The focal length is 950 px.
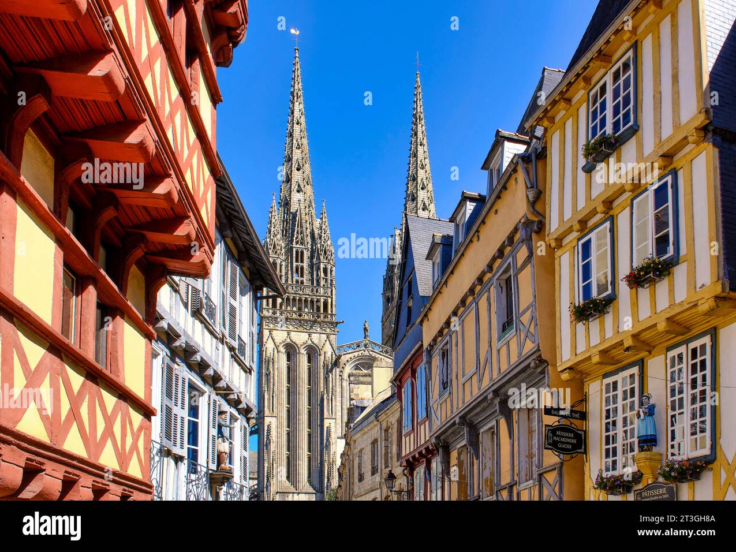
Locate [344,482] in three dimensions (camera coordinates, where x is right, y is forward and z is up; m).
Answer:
(-0.99, 40.78, -8.84)

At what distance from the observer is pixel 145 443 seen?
12.0 metres

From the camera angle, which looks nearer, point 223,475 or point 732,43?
point 732,43

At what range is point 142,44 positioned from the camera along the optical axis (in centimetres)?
910

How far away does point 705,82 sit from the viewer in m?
10.9

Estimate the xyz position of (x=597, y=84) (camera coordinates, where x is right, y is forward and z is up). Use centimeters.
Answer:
(326, 1352, 272)

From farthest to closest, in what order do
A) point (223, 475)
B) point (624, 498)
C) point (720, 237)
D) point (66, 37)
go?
point (223, 475) > point (624, 498) > point (720, 237) > point (66, 37)

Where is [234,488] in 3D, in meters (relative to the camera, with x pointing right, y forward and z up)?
(-2.88, 20.50, -4.57)

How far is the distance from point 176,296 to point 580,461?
22.4 feet

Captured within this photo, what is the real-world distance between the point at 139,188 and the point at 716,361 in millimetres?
6482

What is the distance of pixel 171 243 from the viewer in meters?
11.8

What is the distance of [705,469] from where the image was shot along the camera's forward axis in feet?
33.9

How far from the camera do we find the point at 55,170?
906 cm

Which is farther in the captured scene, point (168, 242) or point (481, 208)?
point (481, 208)

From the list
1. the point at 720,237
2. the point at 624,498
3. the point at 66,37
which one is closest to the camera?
the point at 66,37

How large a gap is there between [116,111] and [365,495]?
29.4 metres

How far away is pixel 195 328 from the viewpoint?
16.7m

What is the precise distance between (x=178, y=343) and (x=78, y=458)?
6.44 metres

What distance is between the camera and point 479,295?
18.4m

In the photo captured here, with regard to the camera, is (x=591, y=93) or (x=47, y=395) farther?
(x=591, y=93)

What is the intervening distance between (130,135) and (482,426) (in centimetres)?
1145

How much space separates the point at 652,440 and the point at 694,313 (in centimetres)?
169

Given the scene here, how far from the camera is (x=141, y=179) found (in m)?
9.88
